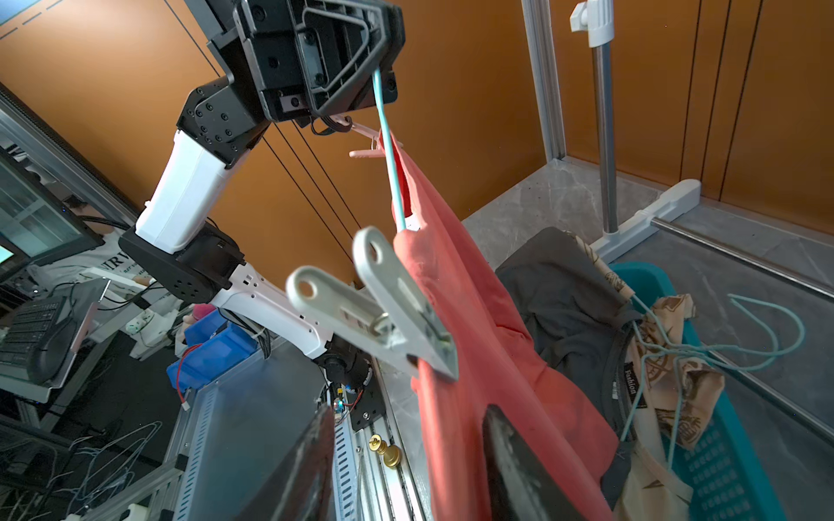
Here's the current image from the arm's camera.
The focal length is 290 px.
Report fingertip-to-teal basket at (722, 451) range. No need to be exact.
~0.38 m
